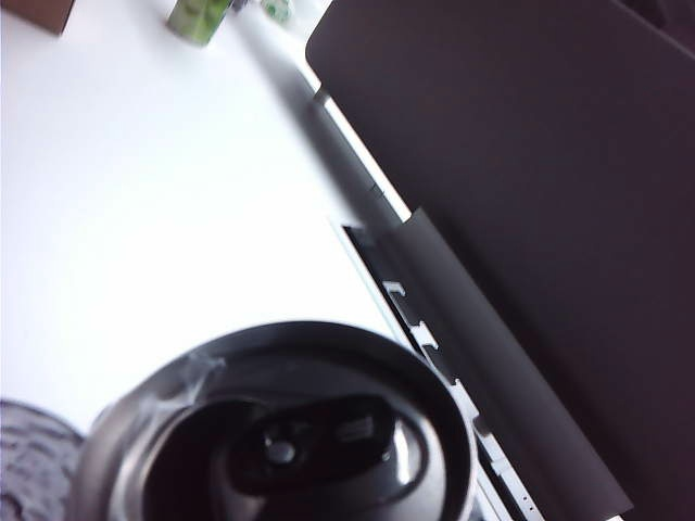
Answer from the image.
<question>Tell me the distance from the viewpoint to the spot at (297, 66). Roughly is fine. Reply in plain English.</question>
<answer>It's about 33 inches away.</answer>
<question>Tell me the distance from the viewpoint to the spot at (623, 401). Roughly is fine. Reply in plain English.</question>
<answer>It's about 18 inches away.</answer>
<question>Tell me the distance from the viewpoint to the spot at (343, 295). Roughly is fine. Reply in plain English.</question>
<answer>It's about 18 inches away.</answer>
